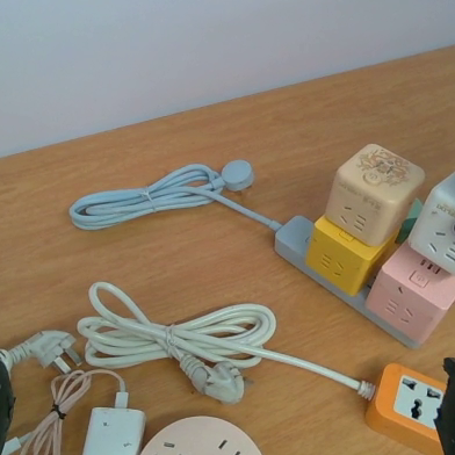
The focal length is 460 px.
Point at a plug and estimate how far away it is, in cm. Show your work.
Pixel: (115, 427)
Endpoints: (87, 435), (139, 446)
Size in pixels = sqrt((139 - 87)**2 + (446 - 435)**2) = 53 px
Real size ~ 4.1 cm
Depth = focal length * real size / size in pixels = 460 * 4.1 / 53 = 35.6 cm
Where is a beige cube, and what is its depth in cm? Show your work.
Pixel: (376, 186)
Endpoints: (350, 233), (393, 153)
Size in pixels = sqrt((393 - 350)**2 + (233 - 153)**2) = 91 px
Real size ~ 7.5 cm
Depth = focal length * real size / size in pixels = 460 * 7.5 / 91 = 37.9 cm
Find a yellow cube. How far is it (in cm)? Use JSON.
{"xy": [337, 255], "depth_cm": 40.4}
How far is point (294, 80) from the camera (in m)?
0.714
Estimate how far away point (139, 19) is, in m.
0.544
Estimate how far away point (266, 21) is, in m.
0.619
